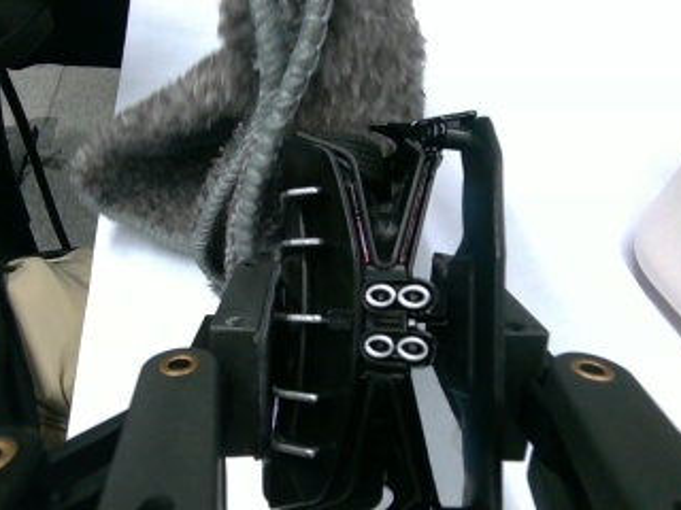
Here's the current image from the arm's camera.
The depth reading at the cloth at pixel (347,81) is 15.4cm.
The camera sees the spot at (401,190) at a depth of 9.5cm.
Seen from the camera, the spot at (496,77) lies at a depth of 34.2cm.
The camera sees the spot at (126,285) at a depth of 21.8cm.
